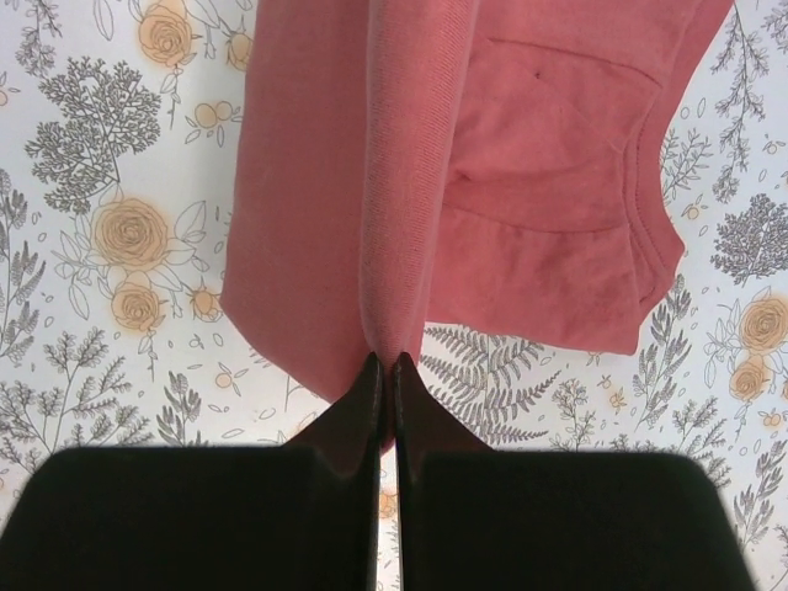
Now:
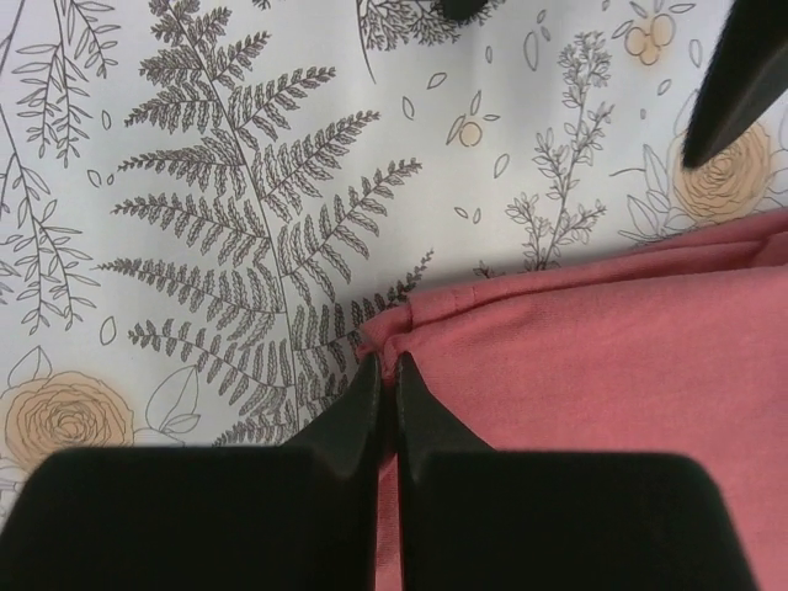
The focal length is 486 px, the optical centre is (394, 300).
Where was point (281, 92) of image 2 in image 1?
out of view
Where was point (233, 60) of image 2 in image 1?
out of view
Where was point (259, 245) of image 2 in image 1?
out of view
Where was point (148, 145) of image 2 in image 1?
out of view
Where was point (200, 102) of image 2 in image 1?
out of view
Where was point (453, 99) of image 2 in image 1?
out of view
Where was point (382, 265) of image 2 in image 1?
out of view
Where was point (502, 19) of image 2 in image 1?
out of view
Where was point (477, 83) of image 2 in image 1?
out of view
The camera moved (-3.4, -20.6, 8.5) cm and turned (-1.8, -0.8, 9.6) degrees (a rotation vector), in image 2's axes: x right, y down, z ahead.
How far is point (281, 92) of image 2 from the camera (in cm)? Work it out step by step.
Match in image 1: out of view, so can't triangulate
Depth ≈ 14.3 cm
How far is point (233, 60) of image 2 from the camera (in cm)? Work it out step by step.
Match in image 1: out of view, so can't triangulate
Depth ≈ 13.9 cm
